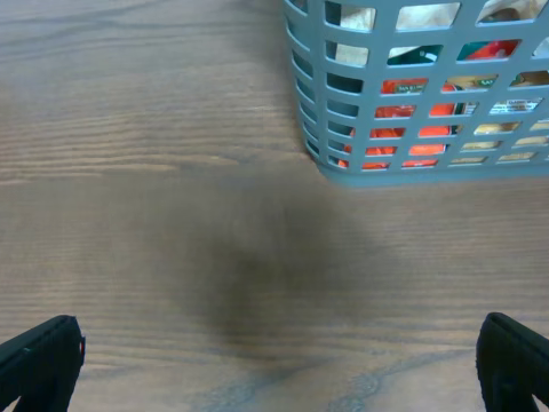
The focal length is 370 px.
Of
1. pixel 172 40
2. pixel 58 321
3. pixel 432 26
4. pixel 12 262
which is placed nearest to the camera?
pixel 58 321

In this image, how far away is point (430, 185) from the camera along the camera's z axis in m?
0.34

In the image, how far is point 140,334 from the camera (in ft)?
0.96

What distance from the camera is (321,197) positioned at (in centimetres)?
34.3

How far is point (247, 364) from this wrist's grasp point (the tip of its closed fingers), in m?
0.20

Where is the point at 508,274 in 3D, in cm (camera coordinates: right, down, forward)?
(18.5, 5.4, 30.1)

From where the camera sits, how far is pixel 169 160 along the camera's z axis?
0.37m

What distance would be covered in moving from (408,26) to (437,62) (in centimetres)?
2.7

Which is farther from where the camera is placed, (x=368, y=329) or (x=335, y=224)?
(x=335, y=224)

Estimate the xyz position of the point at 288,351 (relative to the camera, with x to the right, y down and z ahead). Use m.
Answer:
(0.010, 0.111, 0.282)

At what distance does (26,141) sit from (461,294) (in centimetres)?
45.4

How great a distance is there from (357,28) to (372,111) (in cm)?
6.0

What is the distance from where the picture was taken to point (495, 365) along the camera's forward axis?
0.08 m

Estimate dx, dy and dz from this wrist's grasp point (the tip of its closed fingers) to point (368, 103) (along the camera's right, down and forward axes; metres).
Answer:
(0.061, -0.094, 0.126)

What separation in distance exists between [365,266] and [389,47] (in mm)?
181

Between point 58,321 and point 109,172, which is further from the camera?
point 109,172

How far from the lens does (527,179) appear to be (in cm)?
33.9

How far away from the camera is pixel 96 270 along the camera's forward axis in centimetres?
32.0

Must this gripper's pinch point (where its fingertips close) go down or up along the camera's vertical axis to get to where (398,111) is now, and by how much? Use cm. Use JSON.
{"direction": "up", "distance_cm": 9.3}

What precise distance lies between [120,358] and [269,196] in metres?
0.18

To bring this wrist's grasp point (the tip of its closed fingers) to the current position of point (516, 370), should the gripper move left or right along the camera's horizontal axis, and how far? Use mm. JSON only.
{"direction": "right", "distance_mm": 54}

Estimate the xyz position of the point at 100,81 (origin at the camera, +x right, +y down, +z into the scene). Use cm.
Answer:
(-20.8, -14.8, 43.2)

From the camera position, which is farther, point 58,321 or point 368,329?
point 368,329

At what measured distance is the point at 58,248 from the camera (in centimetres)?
33.2

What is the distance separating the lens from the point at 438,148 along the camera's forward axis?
27.1 centimetres

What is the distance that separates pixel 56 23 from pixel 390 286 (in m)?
0.54

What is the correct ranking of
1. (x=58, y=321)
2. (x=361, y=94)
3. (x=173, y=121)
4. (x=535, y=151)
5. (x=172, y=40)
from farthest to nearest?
(x=172, y=40) → (x=173, y=121) → (x=535, y=151) → (x=361, y=94) → (x=58, y=321)
